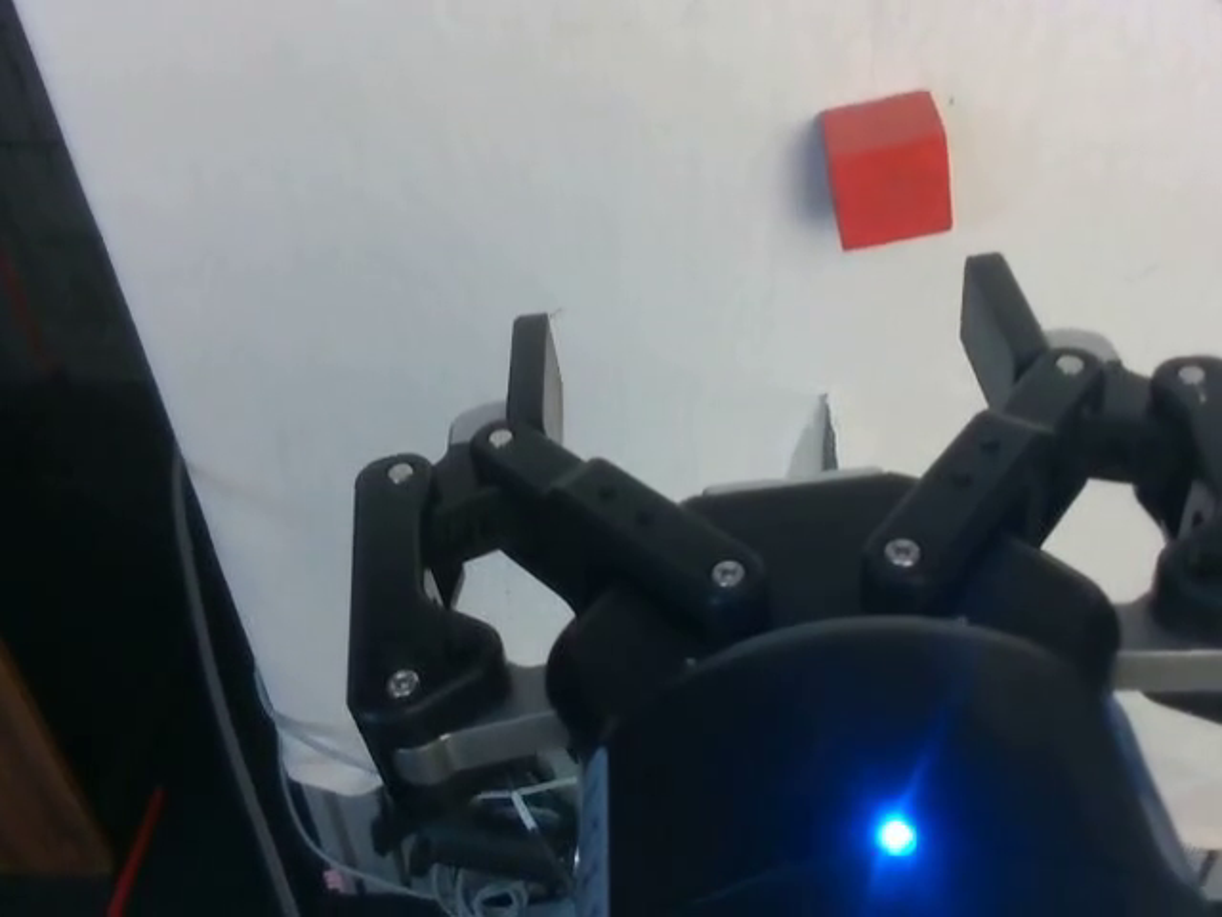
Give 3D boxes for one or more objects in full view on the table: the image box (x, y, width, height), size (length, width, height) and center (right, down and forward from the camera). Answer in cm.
- red cube: [821, 92, 132, 158], [5.0, 5.0, 5.0], [12.4, -13.4, 53.5] cm

